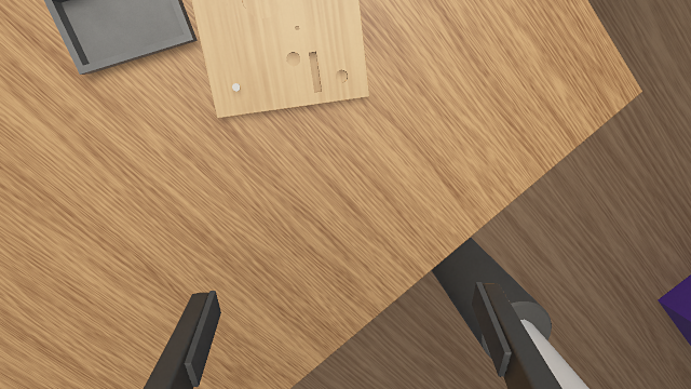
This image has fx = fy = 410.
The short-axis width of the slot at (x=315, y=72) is 7 mm.
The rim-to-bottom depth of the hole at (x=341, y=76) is 7 mm.
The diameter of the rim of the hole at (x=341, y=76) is 12 mm.
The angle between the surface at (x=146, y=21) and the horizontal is 0°.
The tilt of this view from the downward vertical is 18°.
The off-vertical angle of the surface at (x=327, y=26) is 90°.
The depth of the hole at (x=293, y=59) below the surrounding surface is 7 mm.
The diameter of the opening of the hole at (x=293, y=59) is 13 mm.
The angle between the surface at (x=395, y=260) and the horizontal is 0°.
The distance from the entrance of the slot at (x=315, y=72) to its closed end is 9 mm.
